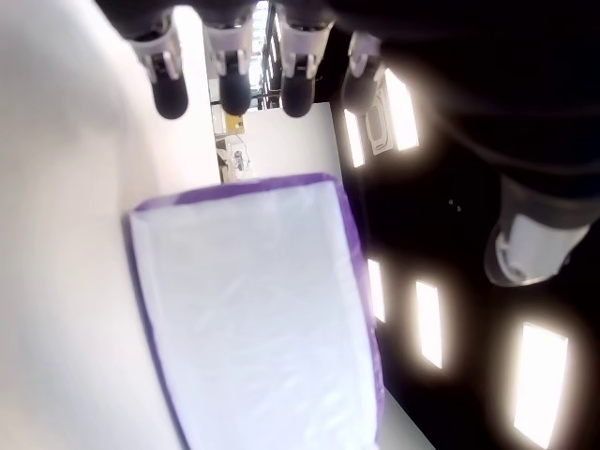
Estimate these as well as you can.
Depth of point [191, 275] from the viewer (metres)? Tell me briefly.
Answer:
0.108 m or so.
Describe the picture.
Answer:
A tilted close-up shows a white package with purple edges by a pale surface, with dark robotic fingers above it and bright lights on a black ceiling.
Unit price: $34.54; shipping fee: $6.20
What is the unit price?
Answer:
The unit price is $34.54.
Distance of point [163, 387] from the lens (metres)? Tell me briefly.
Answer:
Close to 0.114 m.
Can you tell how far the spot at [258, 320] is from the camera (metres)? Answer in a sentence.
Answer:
That's 0.112 m.
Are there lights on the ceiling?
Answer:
Yes, several bright rectangular lights are on the dark ceiling.
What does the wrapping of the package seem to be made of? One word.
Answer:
Plastic
